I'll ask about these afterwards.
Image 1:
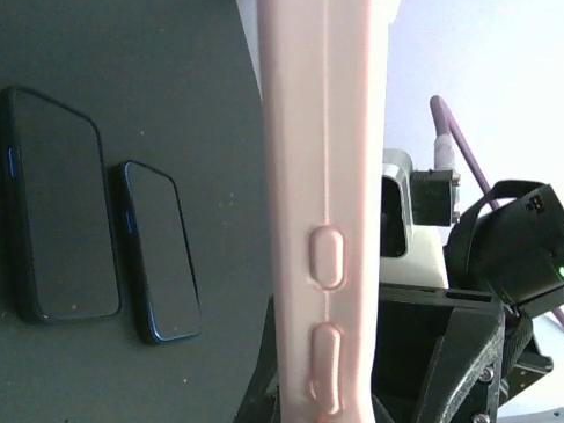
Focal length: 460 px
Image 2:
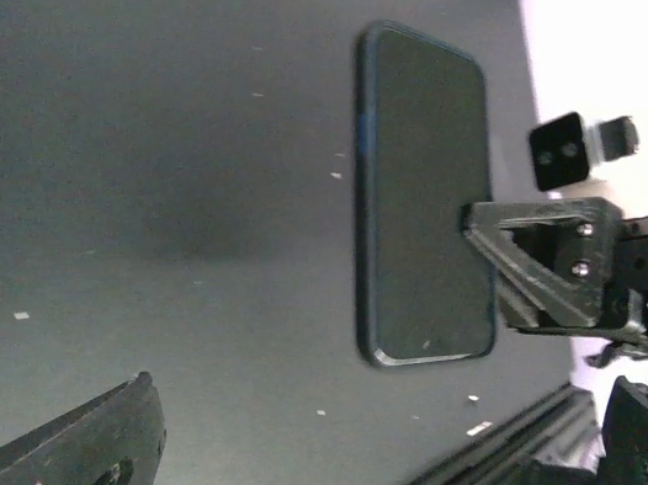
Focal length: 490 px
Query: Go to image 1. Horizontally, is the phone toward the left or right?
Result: left
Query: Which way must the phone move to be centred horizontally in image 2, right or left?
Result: left
